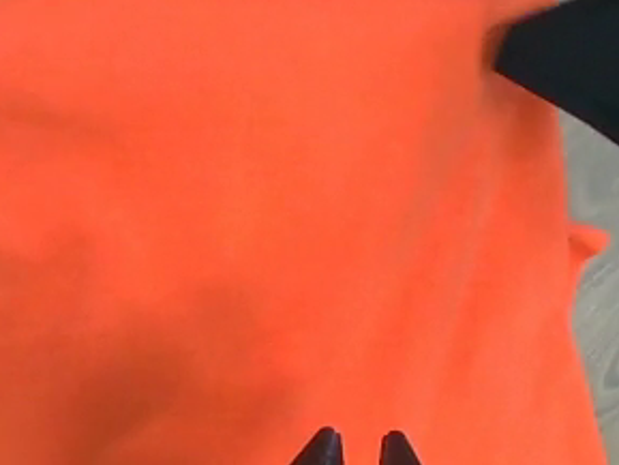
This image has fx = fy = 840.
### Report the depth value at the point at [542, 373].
258 mm

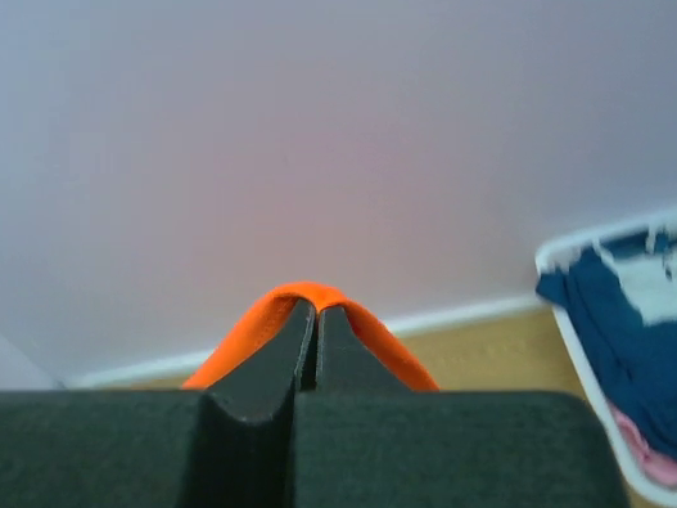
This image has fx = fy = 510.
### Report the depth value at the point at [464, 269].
732 mm

